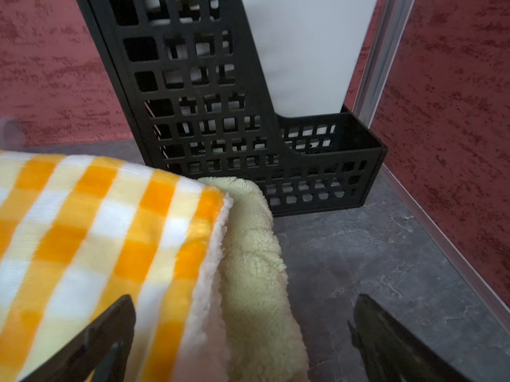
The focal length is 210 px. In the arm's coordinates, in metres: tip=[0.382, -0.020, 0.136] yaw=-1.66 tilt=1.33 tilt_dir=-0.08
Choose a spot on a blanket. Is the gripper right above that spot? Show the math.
Blanket: pixel (67, 232)
Going straight down, the gripper lands at: (249, 335)
Offset right in the picture ≈ -0.098 m
Offset up in the picture ≈ 0.034 m
Picture right, in the arm's axes = (cos(yaw), sin(yaw)) = (cos(-1.66), sin(-1.66)) = (-0.089, -0.996)
Picture up, in the arm's axes = (-sin(yaw), cos(yaw)) = (0.996, -0.089)
Move = offset right * picture right + offset up * picture up = -0.098 * (-0.089, -0.996) + 0.034 * (0.996, -0.089) = (0.043, 0.095) m
New position = tip + move = (0.382, -0.020) + (0.043, 0.095) = (0.425, 0.075) m
Length of the move = sqrt(0.043^2 + 0.095^2) = 0.104 m
Lined up (within 0.02 m)? 0.104 >= 0.02, so no
